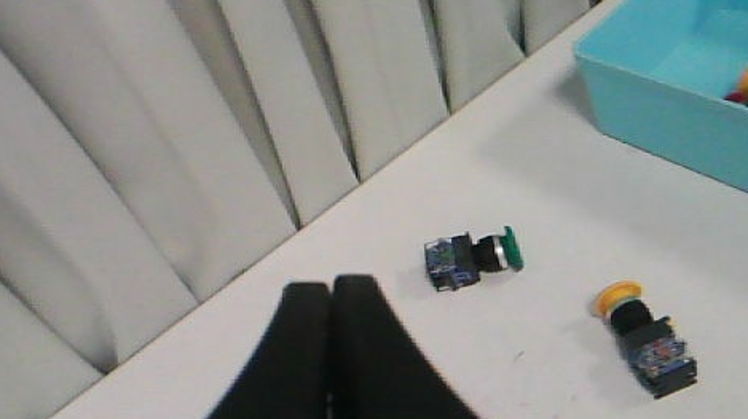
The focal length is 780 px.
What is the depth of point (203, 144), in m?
0.63
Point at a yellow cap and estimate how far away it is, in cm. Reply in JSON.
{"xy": [619, 290], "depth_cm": 57.8}
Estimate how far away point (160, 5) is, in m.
0.55
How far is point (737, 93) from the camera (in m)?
0.71
